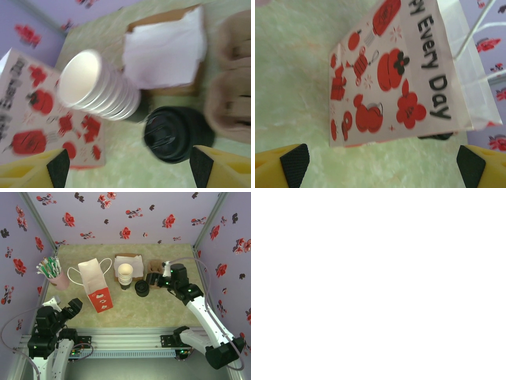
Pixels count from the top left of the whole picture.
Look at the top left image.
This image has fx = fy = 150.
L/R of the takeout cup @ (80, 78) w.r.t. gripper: left
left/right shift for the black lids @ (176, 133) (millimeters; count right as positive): +69
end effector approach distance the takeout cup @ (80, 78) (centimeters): 17.4
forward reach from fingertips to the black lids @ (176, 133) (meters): 0.106
